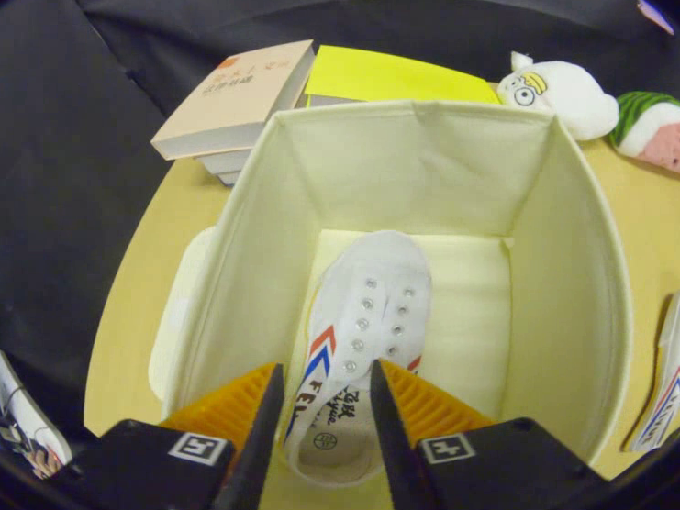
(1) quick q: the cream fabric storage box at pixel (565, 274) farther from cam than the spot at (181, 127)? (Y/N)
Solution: N
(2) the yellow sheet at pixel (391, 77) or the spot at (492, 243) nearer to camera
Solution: The spot at (492, 243)
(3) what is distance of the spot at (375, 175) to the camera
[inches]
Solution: 8.1 in
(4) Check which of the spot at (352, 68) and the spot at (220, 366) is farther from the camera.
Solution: The spot at (352, 68)
